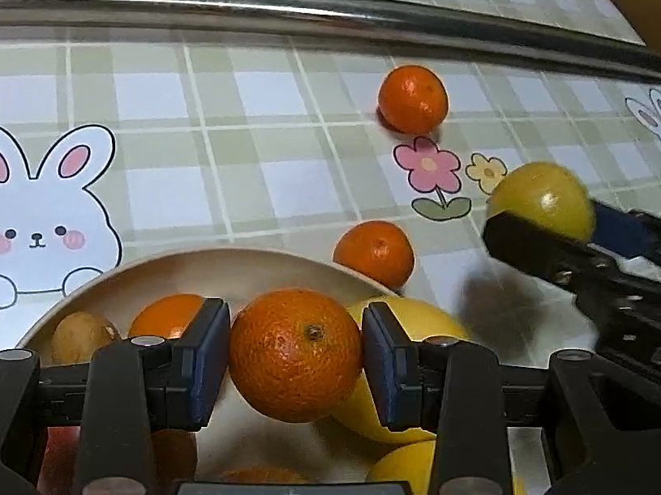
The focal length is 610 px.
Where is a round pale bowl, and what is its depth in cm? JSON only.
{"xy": [238, 436], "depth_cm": 19.1}
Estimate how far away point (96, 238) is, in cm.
22.4
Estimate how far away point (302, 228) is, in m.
0.254
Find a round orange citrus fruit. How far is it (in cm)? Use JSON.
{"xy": [293, 344], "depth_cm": 13.0}
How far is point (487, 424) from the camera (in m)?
0.074
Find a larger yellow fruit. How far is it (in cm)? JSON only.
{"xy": [540, 190], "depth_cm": 21.0}
